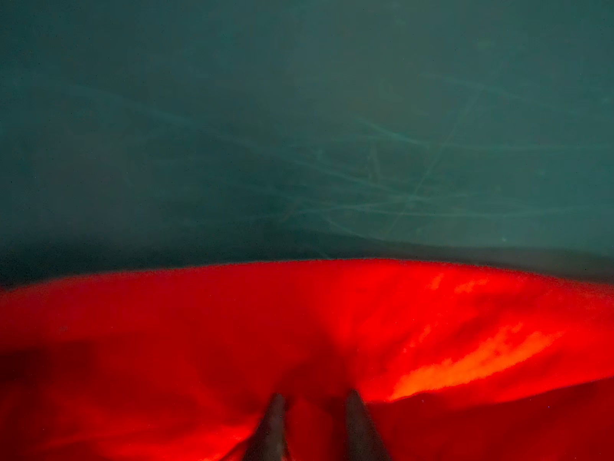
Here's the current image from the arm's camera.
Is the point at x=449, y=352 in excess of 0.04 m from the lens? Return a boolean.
True
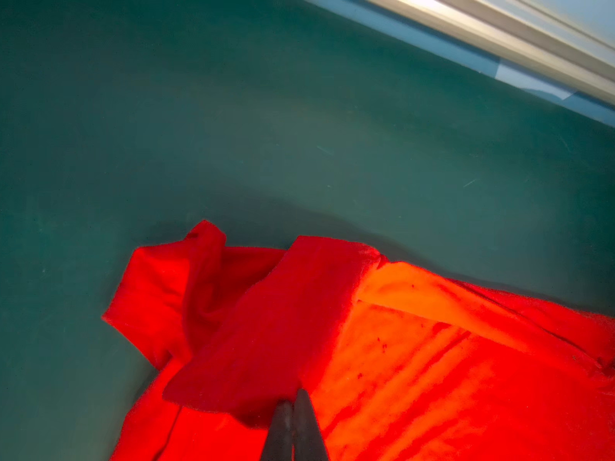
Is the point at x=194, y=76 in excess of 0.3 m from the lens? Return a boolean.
False
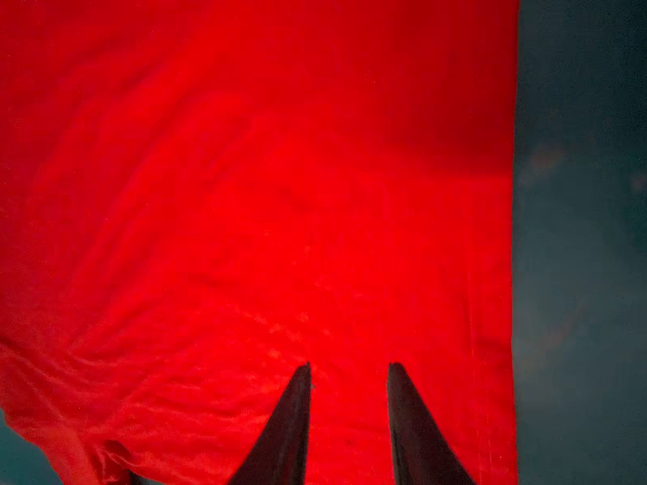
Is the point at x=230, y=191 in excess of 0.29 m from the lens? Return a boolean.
False
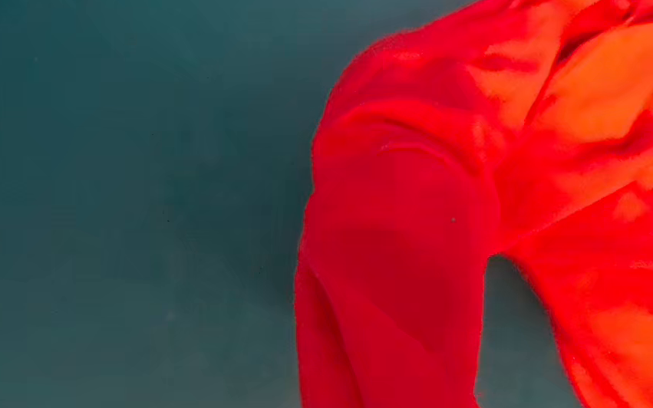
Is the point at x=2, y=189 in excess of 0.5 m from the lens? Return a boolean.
False
